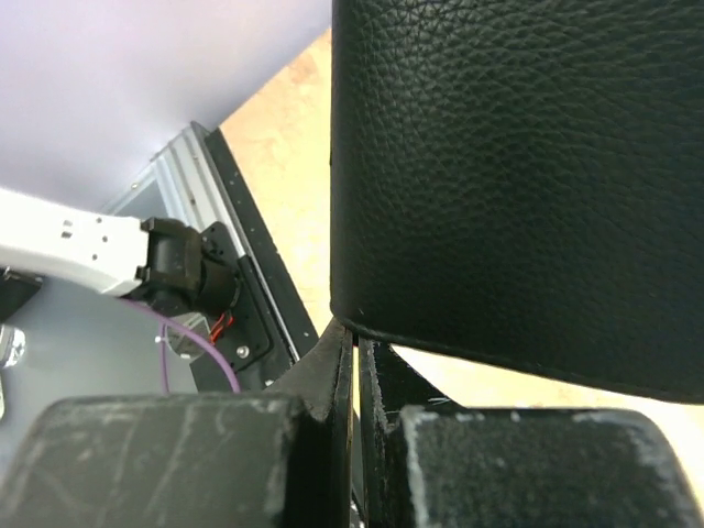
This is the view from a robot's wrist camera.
The spot at (x=417, y=238) is at a depth of 93 mm.
Measured from the camera, the closer of the spot at (x=496, y=130) and the spot at (x=208, y=145) is the spot at (x=496, y=130).
The spot at (x=127, y=333) lies at a distance from the spot at (x=496, y=130) of about 633 mm.
The estimated depth of the spot at (x=381, y=367) from the camera is 94 mm.
The range from the camera to the spot at (x=430, y=284) is 96 mm.
In camera coordinates, the spot at (x=127, y=333) has a depth of 599 mm.
The estimated depth of the spot at (x=568, y=201) from the camera is 88 mm.
